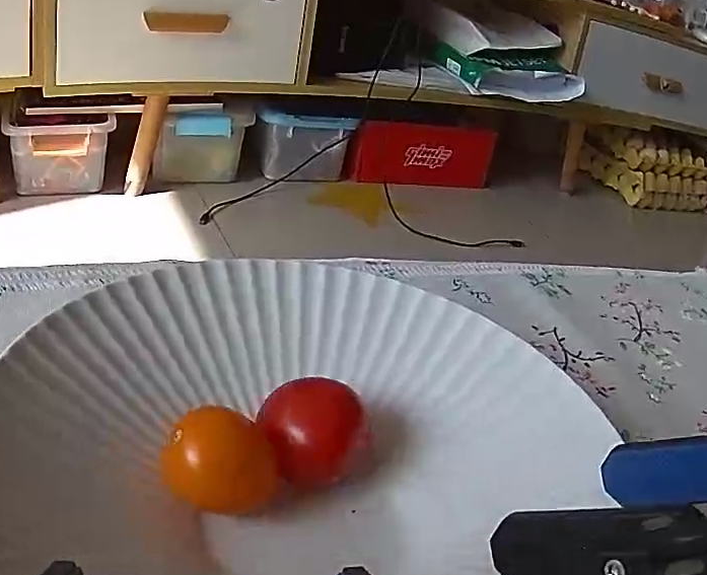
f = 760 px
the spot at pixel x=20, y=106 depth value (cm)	104.8
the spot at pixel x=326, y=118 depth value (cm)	126.0
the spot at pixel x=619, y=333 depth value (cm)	41.5
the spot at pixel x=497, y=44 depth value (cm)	128.3
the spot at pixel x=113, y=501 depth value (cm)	20.7
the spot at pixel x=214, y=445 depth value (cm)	21.5
